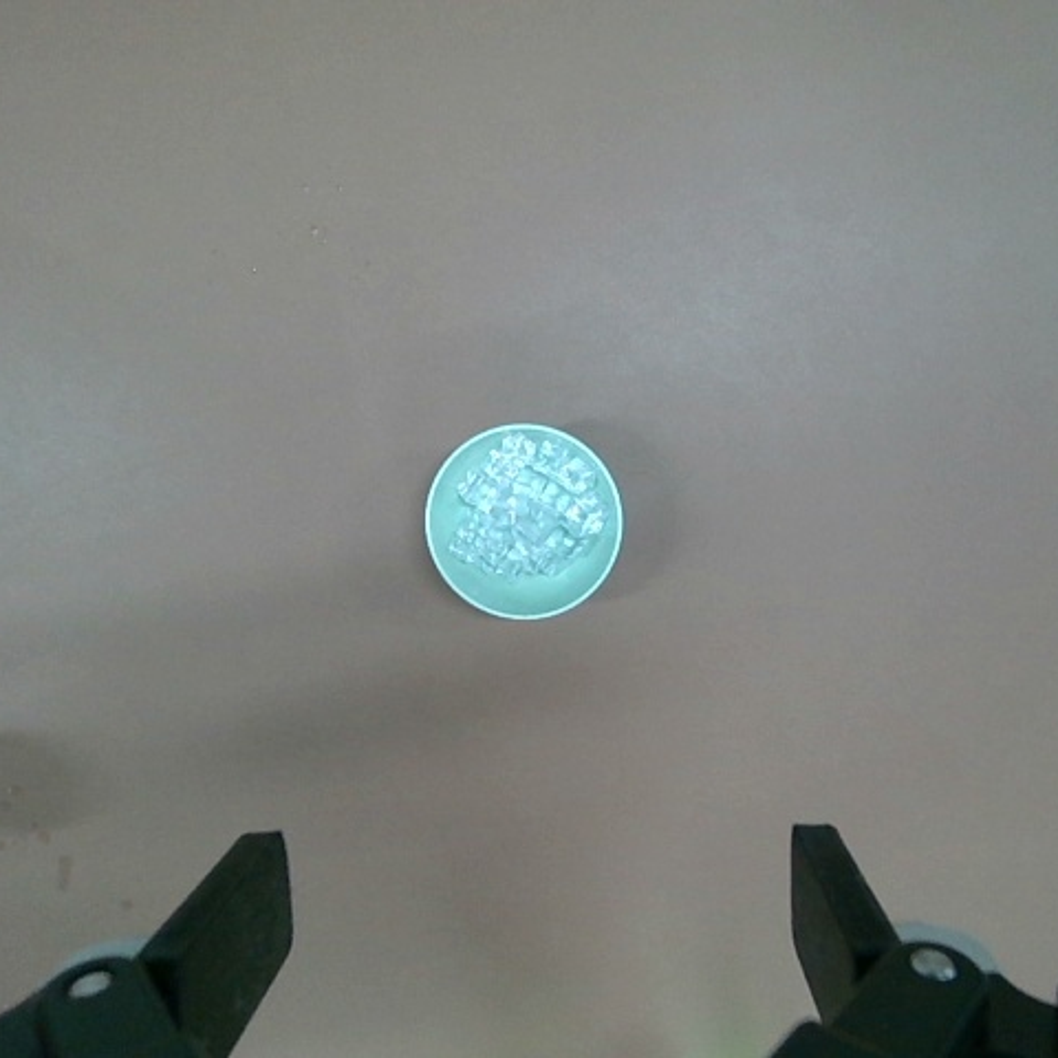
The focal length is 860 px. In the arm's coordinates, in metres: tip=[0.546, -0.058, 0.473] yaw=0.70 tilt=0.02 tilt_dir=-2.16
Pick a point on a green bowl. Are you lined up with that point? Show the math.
Green bowl: pixel (532, 596)
Spot straight below the gripper: (588, 540)
Gap right in the picture ≈ -0.041 m
Gap up in the picture ≈ -0.039 m
Picture right, in the arm's axes = (cos(yaw), sin(yaw)) = (cos(0.70), sin(0.70)) = (0.765, 0.644)
Picture up, in the arm's axes = (-sin(yaw), cos(yaw)) = (-0.644, 0.765)
Move = gap right × picture right + gap up × picture up = -0.041 × (0.765, 0.644) + (-0.039) × (-0.644, 0.765) = (-0.006, -0.056) m
Goal = tip + move = (0.546, -0.058) + (-0.006, -0.056) = (0.540, -0.114) m
Length of the move = √((-0.006)² + (-0.056)²) = 0.056 m
Lined up (within 0.02 m)? 0.056 ≥ 0.02, so no
